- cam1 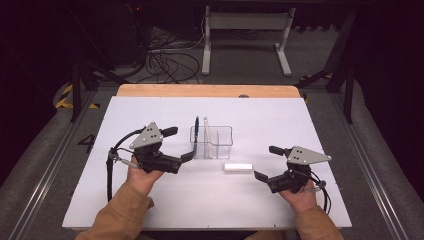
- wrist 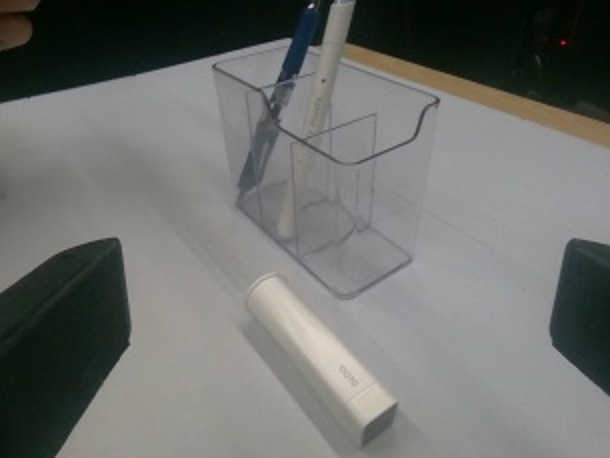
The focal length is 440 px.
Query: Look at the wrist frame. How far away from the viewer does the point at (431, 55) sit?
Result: around 1578 mm
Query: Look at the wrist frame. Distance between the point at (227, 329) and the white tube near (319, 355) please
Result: around 61 mm
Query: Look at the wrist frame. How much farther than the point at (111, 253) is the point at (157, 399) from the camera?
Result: around 119 mm
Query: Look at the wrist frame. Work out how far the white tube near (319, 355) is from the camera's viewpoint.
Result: around 190 mm
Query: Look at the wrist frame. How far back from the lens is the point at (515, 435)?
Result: around 182 mm
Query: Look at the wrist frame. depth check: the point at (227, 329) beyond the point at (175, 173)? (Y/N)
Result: N
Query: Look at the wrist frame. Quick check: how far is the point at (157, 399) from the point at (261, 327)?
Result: around 61 mm
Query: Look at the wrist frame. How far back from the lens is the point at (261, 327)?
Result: around 230 mm
